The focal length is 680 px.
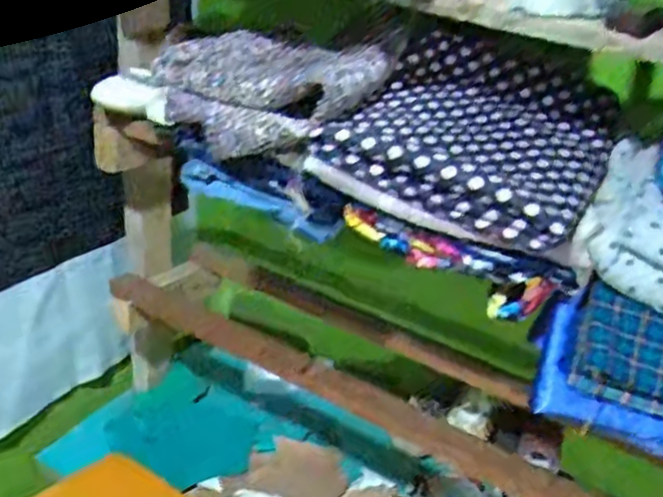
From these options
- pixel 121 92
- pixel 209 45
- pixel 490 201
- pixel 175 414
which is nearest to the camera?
pixel 490 201

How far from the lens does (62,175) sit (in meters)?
0.912

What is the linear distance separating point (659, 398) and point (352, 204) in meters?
0.311

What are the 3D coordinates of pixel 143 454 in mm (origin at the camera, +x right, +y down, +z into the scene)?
(-295, 323, 1064)

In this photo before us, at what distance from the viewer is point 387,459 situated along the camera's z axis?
1.033 metres

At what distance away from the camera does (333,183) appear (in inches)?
23.95

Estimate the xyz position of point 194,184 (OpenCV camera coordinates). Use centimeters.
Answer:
(-14.3, -6.7, 70.7)

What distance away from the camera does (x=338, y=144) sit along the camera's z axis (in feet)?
1.885

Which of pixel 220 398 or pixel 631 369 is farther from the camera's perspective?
pixel 220 398

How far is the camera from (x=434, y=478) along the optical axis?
100.4cm

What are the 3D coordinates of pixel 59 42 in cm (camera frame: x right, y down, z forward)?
(-33.3, -25.2, 82.9)

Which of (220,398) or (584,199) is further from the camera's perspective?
(220,398)

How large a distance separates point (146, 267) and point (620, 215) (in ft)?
2.199

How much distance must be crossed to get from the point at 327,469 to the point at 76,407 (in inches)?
17.12

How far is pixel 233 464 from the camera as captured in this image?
102.4 centimetres

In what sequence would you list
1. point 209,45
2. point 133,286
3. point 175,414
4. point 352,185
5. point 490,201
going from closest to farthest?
1. point 490,201
2. point 352,185
3. point 209,45
4. point 133,286
5. point 175,414

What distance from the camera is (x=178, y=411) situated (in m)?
1.112

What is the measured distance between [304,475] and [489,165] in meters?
0.596

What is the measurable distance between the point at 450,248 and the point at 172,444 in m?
0.664

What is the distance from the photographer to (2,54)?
0.779 metres

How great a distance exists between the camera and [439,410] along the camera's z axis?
1040mm

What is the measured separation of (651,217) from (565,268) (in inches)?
3.10

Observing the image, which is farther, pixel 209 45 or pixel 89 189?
pixel 89 189
